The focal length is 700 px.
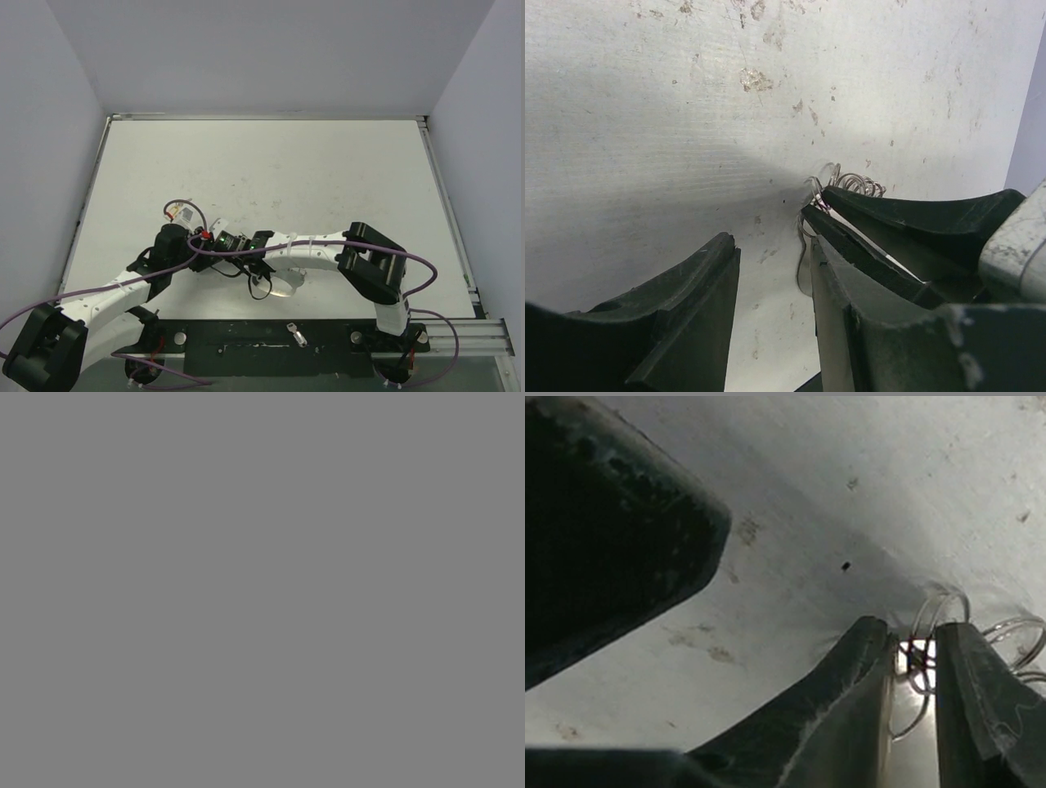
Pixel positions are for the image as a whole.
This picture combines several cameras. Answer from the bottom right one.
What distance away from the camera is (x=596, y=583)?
0.232ft

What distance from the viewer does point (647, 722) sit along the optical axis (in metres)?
0.160

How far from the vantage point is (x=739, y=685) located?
0.159 metres

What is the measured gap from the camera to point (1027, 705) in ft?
0.289

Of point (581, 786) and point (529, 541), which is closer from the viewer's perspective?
point (581, 786)

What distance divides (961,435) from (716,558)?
0.248 feet

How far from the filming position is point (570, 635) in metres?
0.073

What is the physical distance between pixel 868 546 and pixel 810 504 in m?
0.016

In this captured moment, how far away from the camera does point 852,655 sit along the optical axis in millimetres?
114

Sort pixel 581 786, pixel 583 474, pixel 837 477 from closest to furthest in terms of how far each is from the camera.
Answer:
pixel 581 786 < pixel 583 474 < pixel 837 477

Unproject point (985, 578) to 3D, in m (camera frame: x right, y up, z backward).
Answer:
(0.046, 0.003, -0.154)

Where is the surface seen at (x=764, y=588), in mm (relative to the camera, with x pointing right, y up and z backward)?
(-4, 1, -150)

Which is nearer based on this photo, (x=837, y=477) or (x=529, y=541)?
(x=529, y=541)

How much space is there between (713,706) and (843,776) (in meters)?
0.087

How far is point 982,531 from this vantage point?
14.9cm

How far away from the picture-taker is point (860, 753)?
0.091 m

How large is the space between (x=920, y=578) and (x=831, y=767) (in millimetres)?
85
